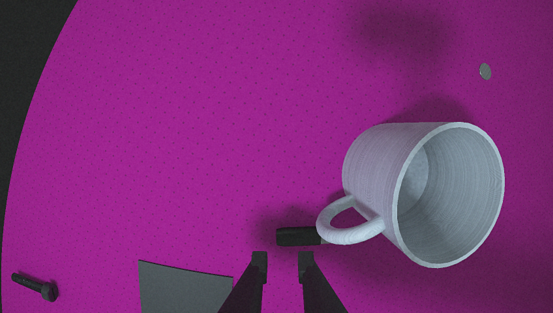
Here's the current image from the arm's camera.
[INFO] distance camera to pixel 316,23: 22.3 centimeters
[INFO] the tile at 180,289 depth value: 23.8 centimeters
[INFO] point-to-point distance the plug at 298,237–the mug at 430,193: 12.4 centimeters
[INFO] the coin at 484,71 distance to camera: 23.2 centimeters
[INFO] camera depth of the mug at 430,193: 22.5 centimeters
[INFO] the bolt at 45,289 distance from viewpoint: 21.6 centimeters
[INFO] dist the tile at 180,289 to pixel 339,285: 15.2 centimeters
